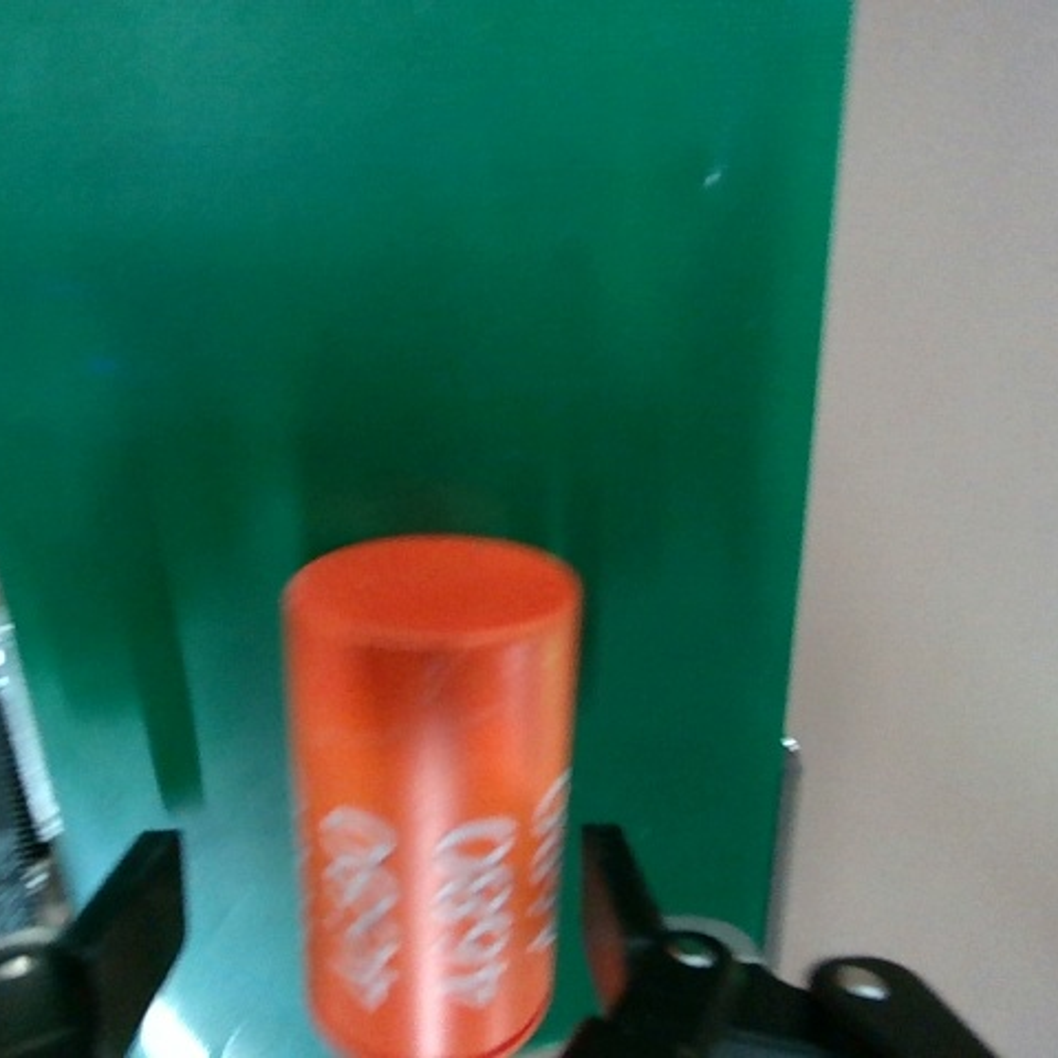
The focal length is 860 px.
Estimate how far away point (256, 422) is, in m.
0.142
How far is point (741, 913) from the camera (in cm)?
19.6
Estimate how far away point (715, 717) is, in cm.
17.5
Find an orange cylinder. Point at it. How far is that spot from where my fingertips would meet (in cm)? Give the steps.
Where the fingertips would meet: pixel (385, 861), depth: about 16.4 cm
Orange cylinder: pixel (428, 644), depth: about 12.0 cm
Ahead = object depth - fingertip depth = 12.0 - 16.4 = -4.4 cm
Right of the fingertips: about 0.9 cm
Down from the fingertips: about -4.7 cm
Straight-line distance = sqrt(ahead^2 + right^2 + down^2) = sqrt((-4.4)^2 + 0.9^2 + (-4.7)^2) = 6.5 cm
